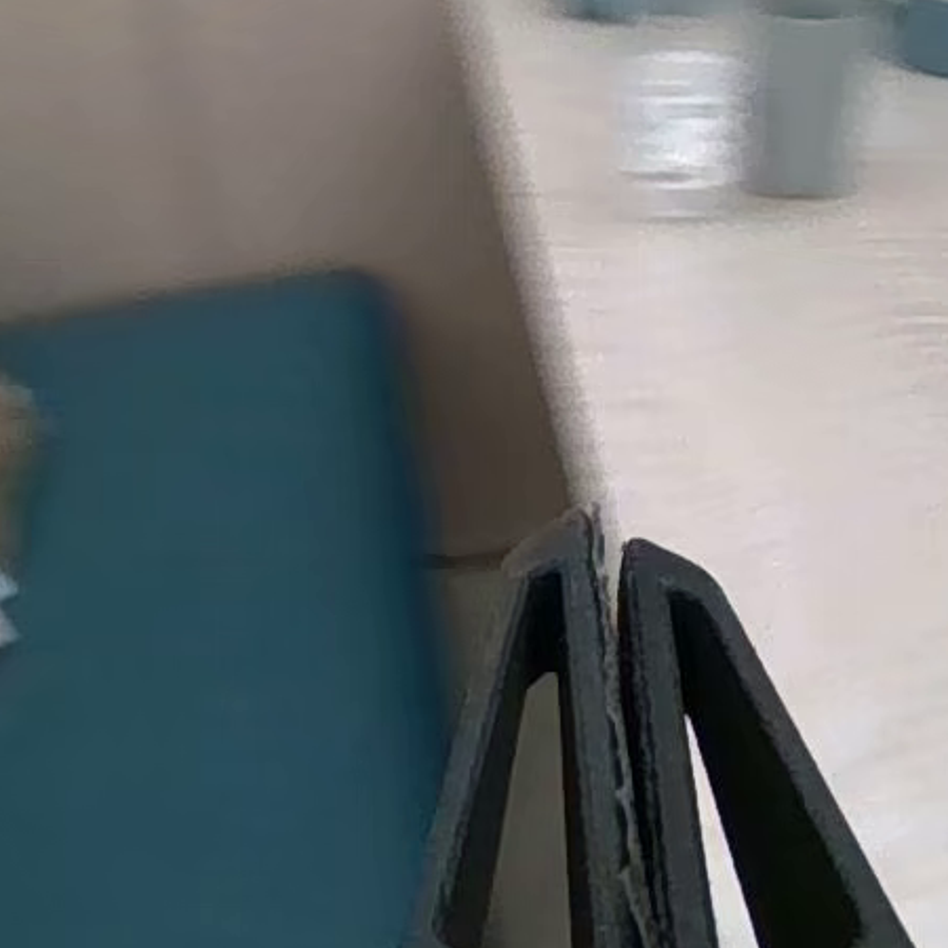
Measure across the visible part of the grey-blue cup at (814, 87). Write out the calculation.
Real size: about 6.2 cm
Edges: (755, 83), (860, 91)
Size in pixels = sqrt((860 - 755)^2 + (91 - 83)^2) = 105 px
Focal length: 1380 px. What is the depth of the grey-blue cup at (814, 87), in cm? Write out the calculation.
Depth = focal length * real size / size in pixels = 1380 * 6.2 / 105 = 81.5 cm
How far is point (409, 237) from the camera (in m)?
1.455
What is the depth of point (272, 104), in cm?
133.7
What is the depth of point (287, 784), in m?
0.935
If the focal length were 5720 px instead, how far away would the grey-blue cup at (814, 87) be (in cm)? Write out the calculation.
Depth = focal length * real size / size in pixels = 5720 * 6.2 / 105 = 337.8 cm
